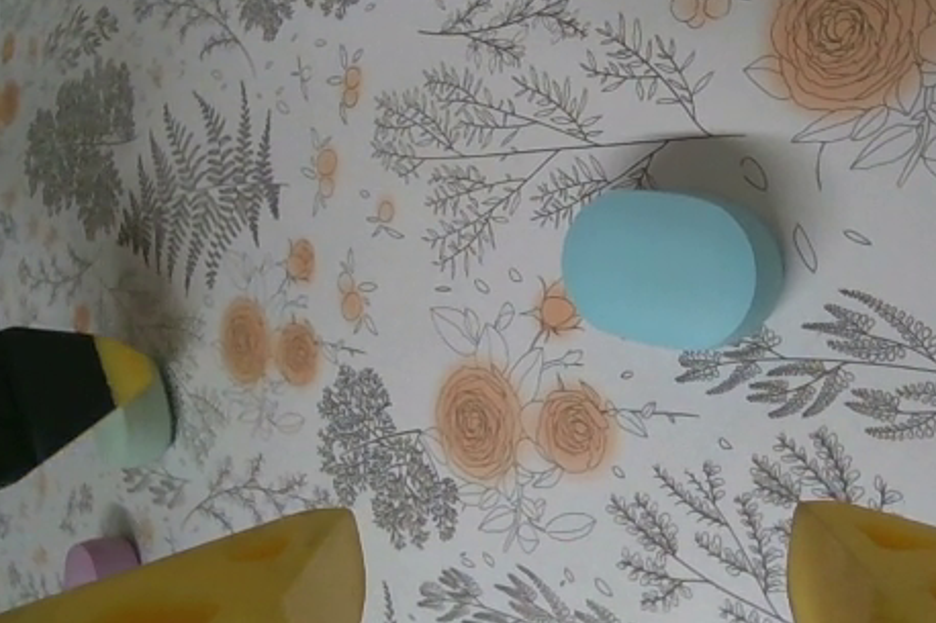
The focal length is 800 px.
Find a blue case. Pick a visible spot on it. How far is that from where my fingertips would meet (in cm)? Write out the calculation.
Where the fingertips would meet: pixel (576, 542), depth ≈ 9.3 cm
Blue case: pixel (673, 268), depth ≈ 20.4 cm
Forward = object depth - fingertip depth = 20.4 - 9.3 = 11.1 cm
Right of the fingertips ≈ 2.6 cm
Down from the fingertips ≈ -2.8 cm
Distance = √(forward² + right² + down²) = √(11.1² + 2.6² + (-2.8)²) = 11.7 cm
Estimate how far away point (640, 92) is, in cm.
24.0
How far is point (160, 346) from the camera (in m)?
0.414
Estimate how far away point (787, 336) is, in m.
0.211
